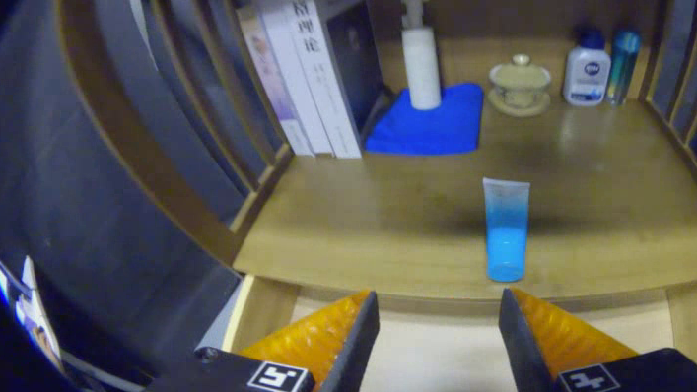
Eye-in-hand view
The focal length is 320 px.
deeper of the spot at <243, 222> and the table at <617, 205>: The spot at <243, 222>.
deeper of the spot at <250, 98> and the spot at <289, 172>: The spot at <289, 172>.
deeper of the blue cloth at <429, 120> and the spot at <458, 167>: The blue cloth at <429, 120>.
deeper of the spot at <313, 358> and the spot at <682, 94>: The spot at <682, 94>.
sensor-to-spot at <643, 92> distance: 29.1 cm.
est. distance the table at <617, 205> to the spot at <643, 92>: 26.6 cm.
